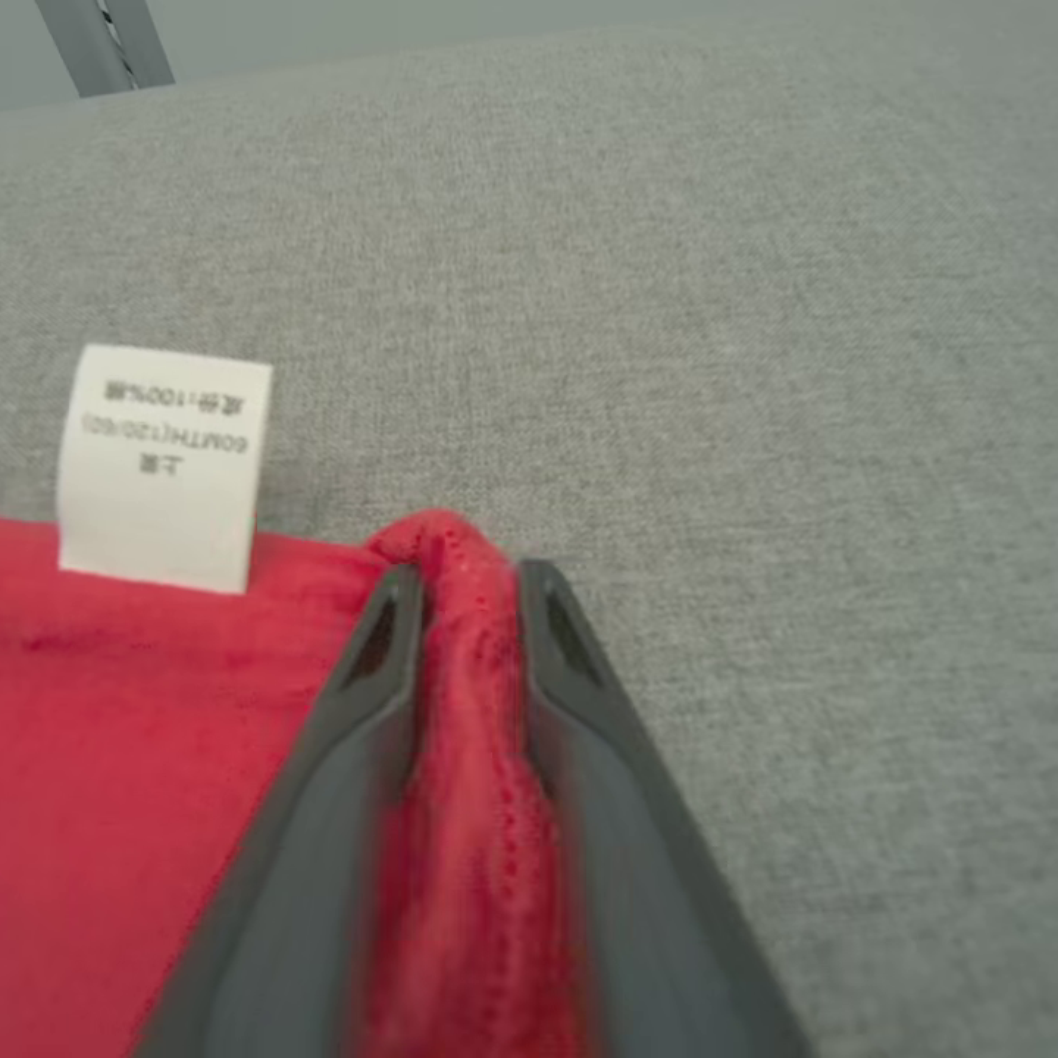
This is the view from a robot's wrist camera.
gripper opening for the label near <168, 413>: 2.6cm.
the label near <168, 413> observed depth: 9.4cm.
